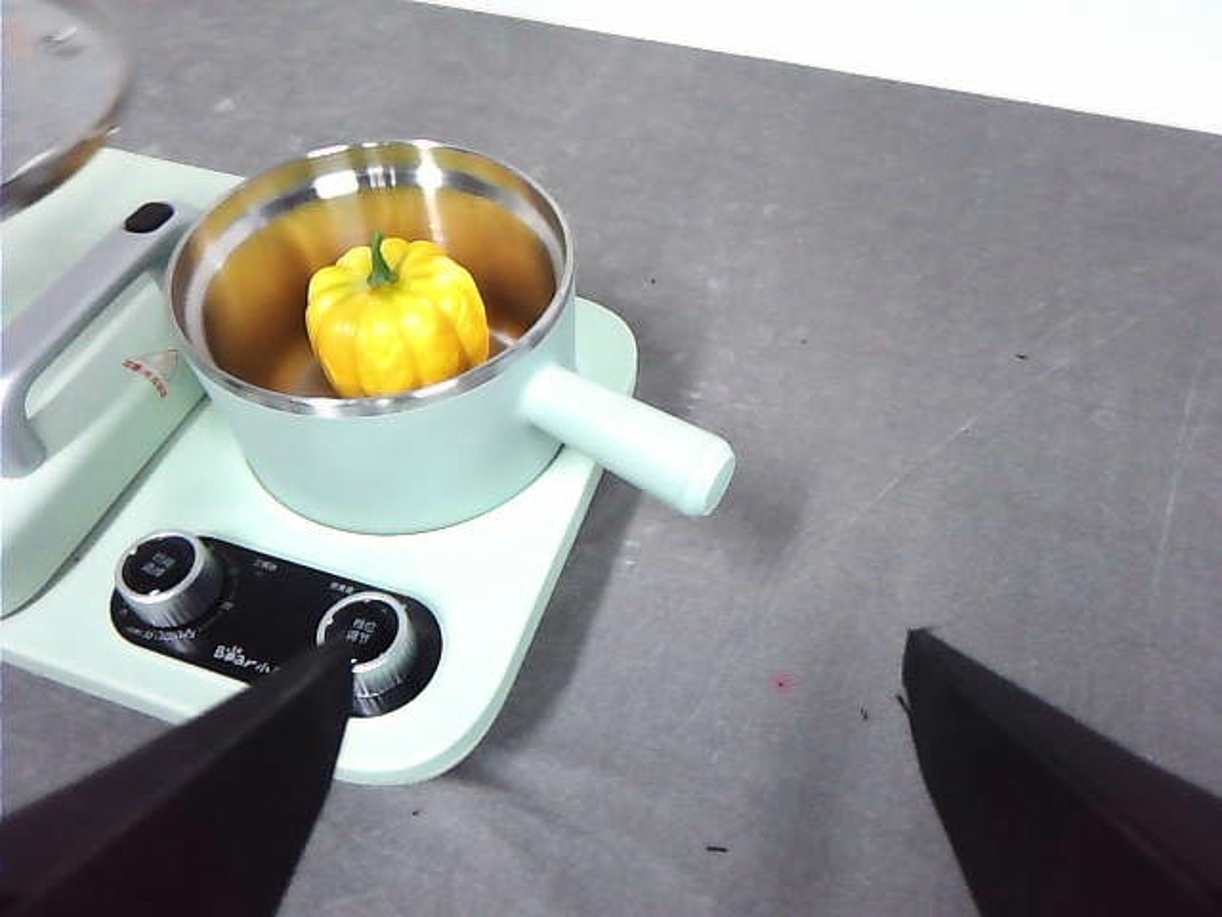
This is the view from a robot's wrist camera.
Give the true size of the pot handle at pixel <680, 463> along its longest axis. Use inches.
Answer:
3.4 inches
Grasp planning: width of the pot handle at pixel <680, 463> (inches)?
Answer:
1.1 inches
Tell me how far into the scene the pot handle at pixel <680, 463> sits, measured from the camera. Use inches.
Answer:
12.1 inches
